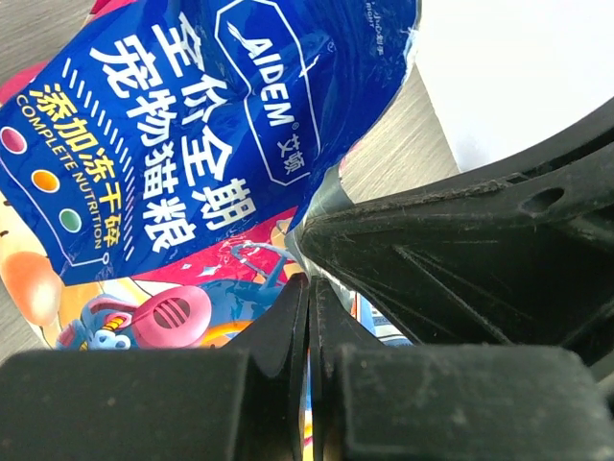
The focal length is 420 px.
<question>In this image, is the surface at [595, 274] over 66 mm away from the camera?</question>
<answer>Yes.</answer>
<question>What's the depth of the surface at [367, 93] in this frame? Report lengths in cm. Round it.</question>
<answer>12 cm, roughly.</answer>
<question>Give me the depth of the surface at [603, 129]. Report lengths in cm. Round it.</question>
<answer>Approximately 10 cm.</answer>
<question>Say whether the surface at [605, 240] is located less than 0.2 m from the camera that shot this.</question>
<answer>Yes.</answer>
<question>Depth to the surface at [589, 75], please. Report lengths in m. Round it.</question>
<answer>Around 0.48 m.</answer>
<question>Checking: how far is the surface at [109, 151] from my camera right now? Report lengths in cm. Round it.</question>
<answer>Roughly 17 cm.</answer>
